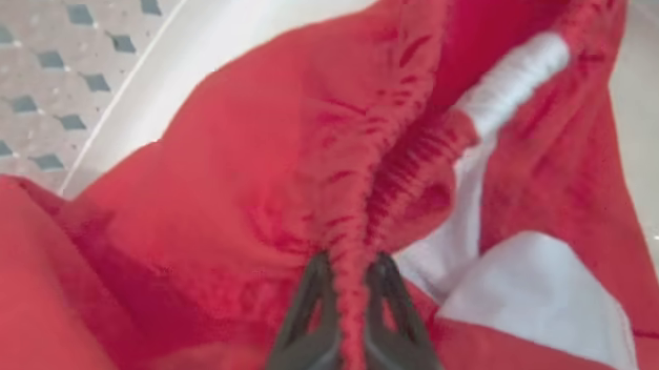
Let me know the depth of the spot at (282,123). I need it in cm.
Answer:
15 centimetres
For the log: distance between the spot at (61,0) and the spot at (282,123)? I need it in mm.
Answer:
61 millimetres
